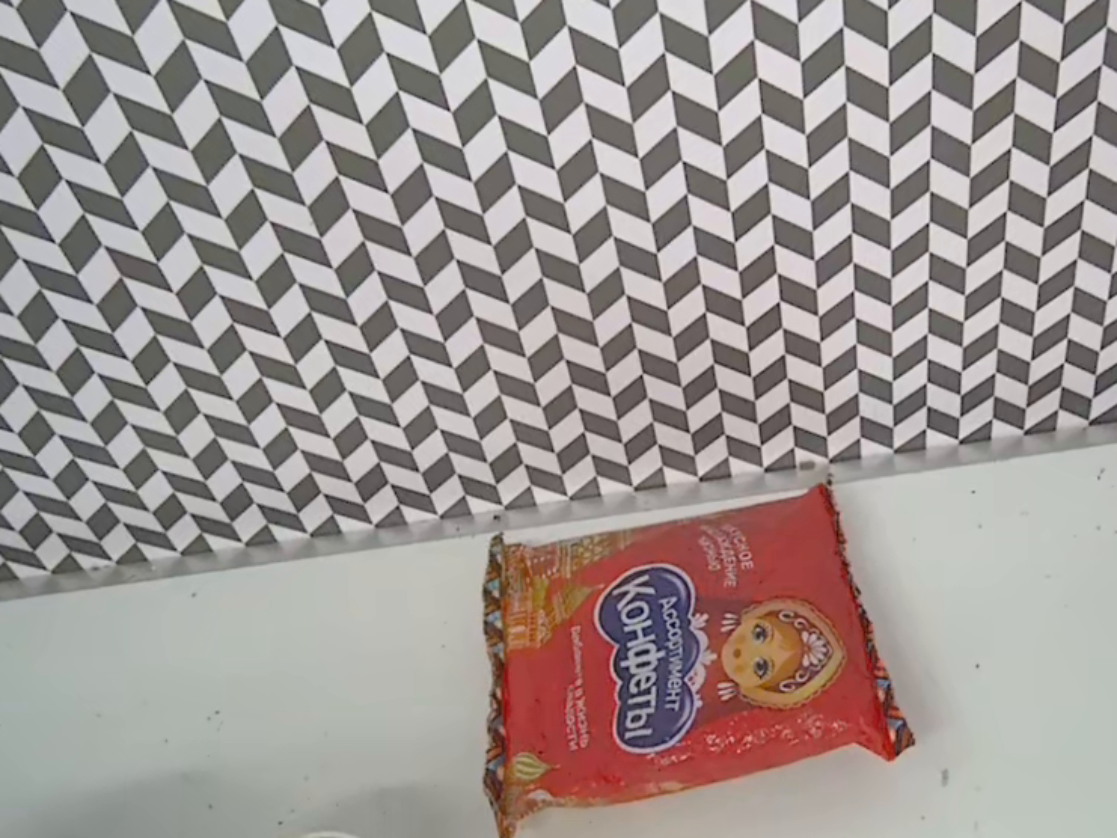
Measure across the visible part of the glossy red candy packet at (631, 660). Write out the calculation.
Actual size ~ 22.1 cm
Edge pixels: (492, 691), (862, 611)
Apparent size = sqrt((862 - 492)**2 + (691 - 611)**2) = 379 px
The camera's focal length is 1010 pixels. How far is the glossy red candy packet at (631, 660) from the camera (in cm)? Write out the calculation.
Depth = focal length * actual size / apparent size = 1010 * 22.1 / 379 = 58.9 cm
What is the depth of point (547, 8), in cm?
52.3
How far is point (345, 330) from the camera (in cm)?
64.3
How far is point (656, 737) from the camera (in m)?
0.552
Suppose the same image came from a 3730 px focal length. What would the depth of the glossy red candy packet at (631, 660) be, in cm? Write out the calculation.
Depth = focal length * actual size / apparent size = 3730 * 22.1 / 379 = 217.5 cm
